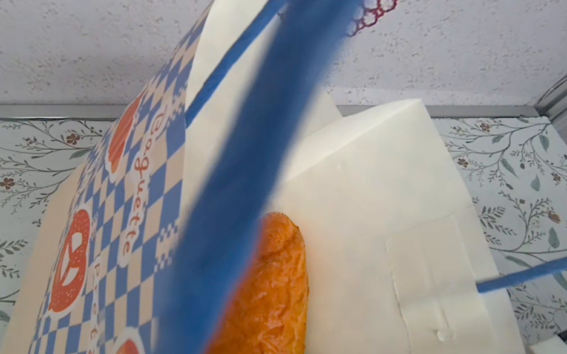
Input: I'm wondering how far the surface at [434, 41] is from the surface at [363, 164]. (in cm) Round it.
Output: 42 centimeters
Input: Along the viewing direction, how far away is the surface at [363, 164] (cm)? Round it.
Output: 29 centimeters
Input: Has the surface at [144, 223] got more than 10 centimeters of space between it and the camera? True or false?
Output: True
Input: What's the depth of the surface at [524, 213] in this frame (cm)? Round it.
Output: 63 centimeters
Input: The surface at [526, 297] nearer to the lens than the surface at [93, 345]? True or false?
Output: False
